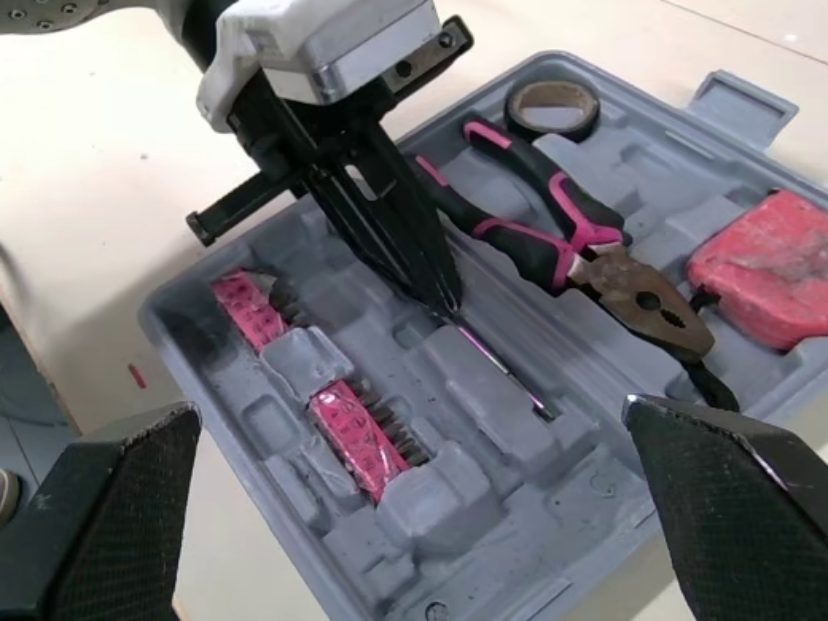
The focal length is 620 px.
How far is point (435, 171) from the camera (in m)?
0.29
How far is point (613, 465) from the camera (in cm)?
20.6
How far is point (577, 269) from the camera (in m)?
0.25
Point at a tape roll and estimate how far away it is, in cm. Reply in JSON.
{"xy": [559, 107], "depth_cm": 30.7}
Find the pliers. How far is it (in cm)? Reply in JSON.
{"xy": [588, 258], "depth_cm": 25.2}
